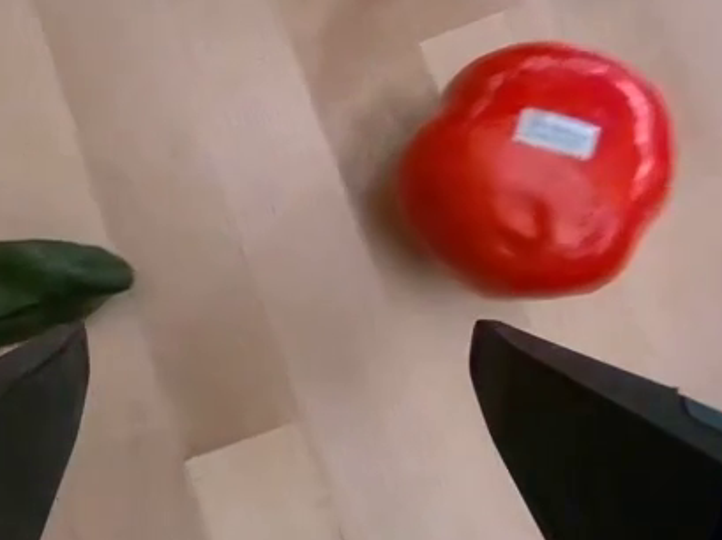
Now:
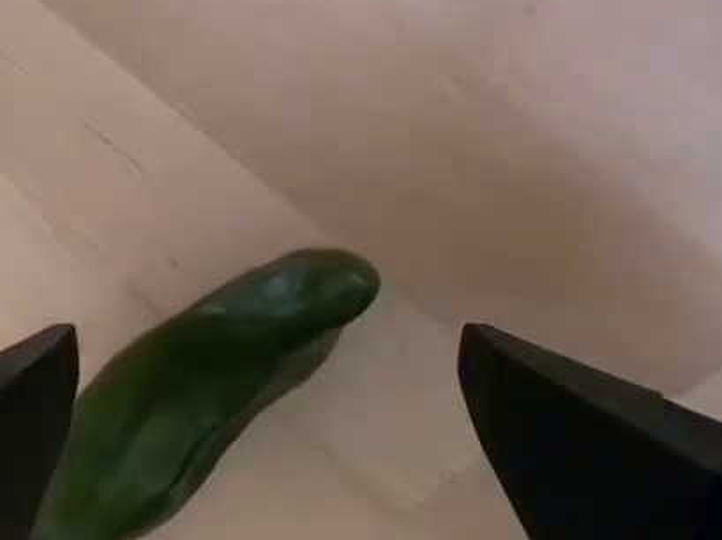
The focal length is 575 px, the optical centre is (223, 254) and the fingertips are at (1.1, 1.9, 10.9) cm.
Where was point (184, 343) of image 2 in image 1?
[5, 261]
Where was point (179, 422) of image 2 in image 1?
out of view
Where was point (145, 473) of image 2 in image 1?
out of view
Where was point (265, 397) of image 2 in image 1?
[39, 321]
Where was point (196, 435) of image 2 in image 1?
out of view
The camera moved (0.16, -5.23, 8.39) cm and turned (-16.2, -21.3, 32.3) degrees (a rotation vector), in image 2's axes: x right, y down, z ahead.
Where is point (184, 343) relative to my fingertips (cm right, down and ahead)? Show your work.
Match in image 1: (5, 261)
Lens distortion: small
With the camera's turn undone = (5, 261) rotated by (16.2, 21.3, -32.3) degrees = (209, 160)
Shift in y = 160 - 343 = -183 px
Pixels from centre = 160 - 254 = -94 px
Depth = (focal length · move down - pixels from centre · move ahead) / shift = (575 · (-5.23) - (-94) · 8.39) / (-183) = (-3007.25 - (-788.66)) / (-183) = -2218.59 / (-183) = 12.1 cm
Right of the camera = (x - centre x) · depth / focal length = (184 - 223) · 12.1 / 575 = -0.8 cm
Down from the camera = (y - centre y) · depth / focal length = (343 - 254) · 12.1 / 575 = 1.9 cm
From the fingertips = (right, down, depth) - fingertips = (-0.8, 1.9, 12.1) - (1.1, 1.9, 10.9) = (-1.9, 0.0, 1.2) cm
Would the fingertips close on that exact spot? maybe
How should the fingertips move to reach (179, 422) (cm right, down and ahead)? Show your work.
Match in image 1: out of view, so can't triangulate
Depth ≈ 12.8 cm
Right of the camera = (x - centre x) · depth / focal length = (179 - 223) · 12.8 / 575 = -1.0 cm
Down from the camera = (y - centre y) · depth / focal length = (422 - 254) · 12.8 / 575 = 3.7 cm
From the fingertips = (right, down, depth) - fingertips = (-1.0, 3.7, 12.8) - (1.1, 1.9, 10.9) = (-2.1, 1.8, 1.9) cm
Would the fingertips close on that exact spot? no
